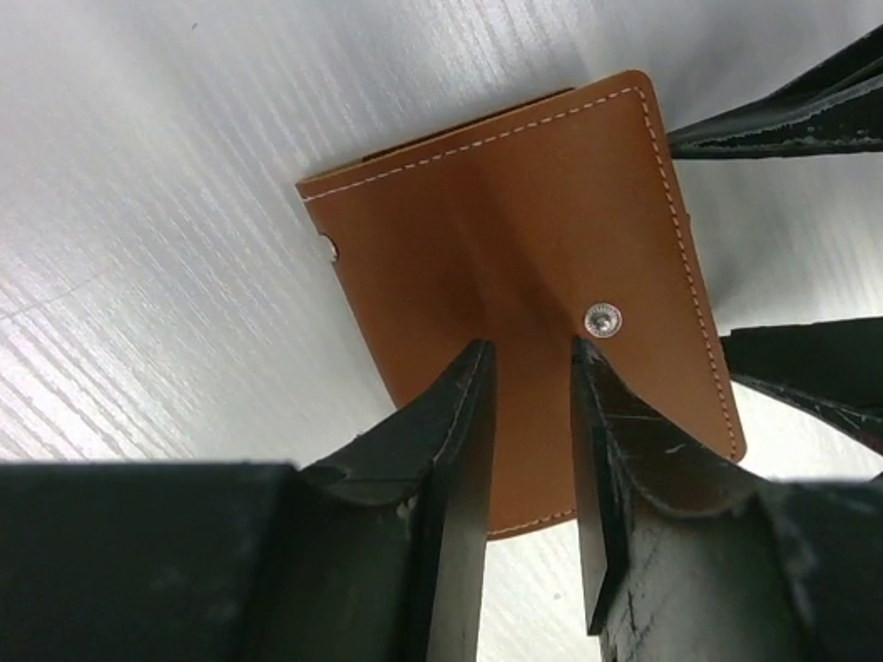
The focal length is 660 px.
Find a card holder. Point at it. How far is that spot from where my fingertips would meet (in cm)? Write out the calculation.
Where the fingertips would meet: pixel (531, 356), depth ≈ 14.9 cm
Card holder: pixel (519, 221), depth ≈ 14.5 cm
Ahead = object depth - fingertip depth = 14.5 - 14.9 = -0.4 cm
Right of the fingertips ≈ -0.3 cm
Down from the fingertips ≈ -3.0 cm
Straight-line distance = √(ahead² + right² + down²) = √((-0.4)² + (-0.3)² + (-3.0)²) = 3.0 cm
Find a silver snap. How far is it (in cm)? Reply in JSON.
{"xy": [601, 318], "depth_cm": 15.5}
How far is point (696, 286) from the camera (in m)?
0.155
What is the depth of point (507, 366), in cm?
15.6
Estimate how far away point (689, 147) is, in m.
0.163
